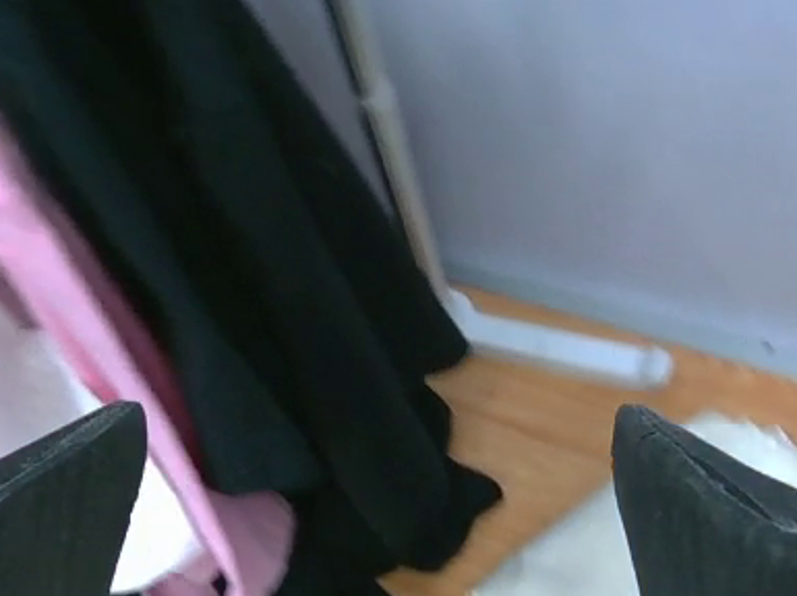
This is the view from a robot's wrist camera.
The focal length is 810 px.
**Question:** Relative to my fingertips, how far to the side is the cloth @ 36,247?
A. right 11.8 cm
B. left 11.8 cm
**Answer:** B

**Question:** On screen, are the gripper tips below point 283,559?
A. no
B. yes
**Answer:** A

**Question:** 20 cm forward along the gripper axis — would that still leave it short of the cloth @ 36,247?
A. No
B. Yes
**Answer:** A

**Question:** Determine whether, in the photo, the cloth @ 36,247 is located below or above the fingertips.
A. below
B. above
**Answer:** B

